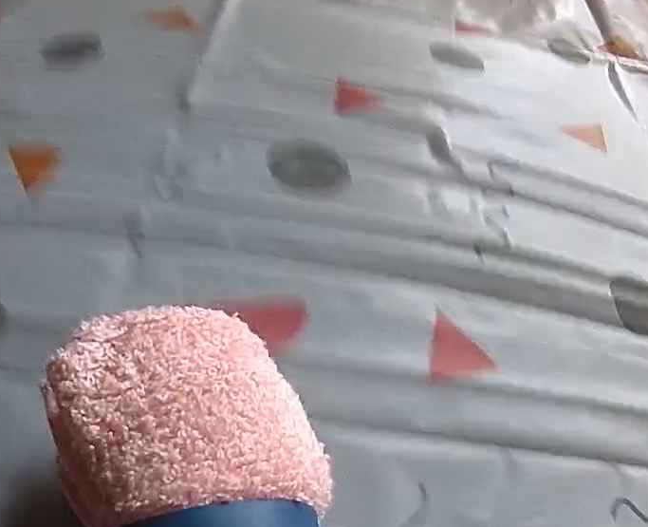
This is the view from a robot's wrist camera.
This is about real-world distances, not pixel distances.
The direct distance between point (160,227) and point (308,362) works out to 7cm.
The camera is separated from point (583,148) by 27cm.
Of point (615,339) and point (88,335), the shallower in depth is point (88,335).
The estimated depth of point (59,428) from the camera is 9cm.
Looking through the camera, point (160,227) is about 19cm away.
